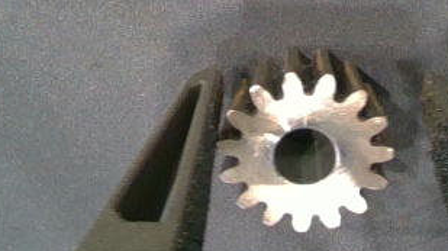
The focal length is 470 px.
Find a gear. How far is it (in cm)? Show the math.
Pixel: (309, 157)
Opposite edges: (228, 121), (388, 159)
Apparent size = √((388 − 228)² + (159 − 121)²) = 164 px
Real size ≈ 3.8 cm
Depth = focal length × real size / apparent size = 470 × 3.8 / 164 = 10.9 cm
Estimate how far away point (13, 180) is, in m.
0.139
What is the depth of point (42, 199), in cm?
14.1
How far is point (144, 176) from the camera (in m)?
0.088
